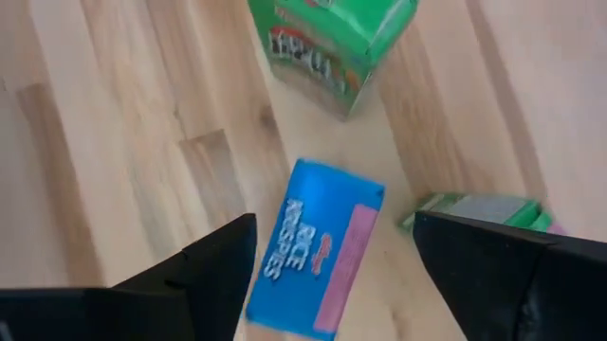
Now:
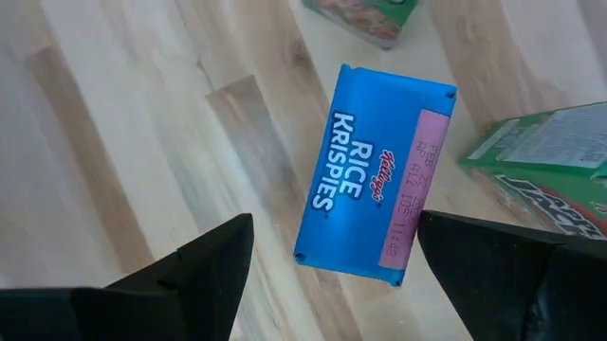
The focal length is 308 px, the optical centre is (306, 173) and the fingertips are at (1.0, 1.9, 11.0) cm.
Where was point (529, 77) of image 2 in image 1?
[460, 157]
